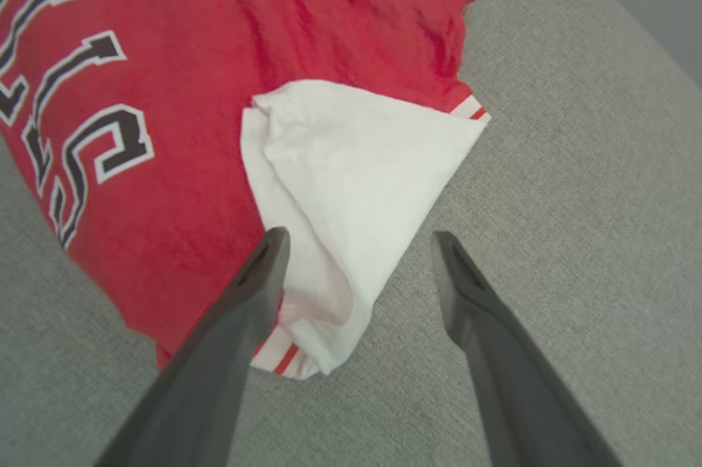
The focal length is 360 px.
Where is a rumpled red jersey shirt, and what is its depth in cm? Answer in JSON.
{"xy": [187, 92], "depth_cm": 12.5}
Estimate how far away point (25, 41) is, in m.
0.12
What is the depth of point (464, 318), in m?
0.08
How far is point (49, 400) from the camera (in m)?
0.14
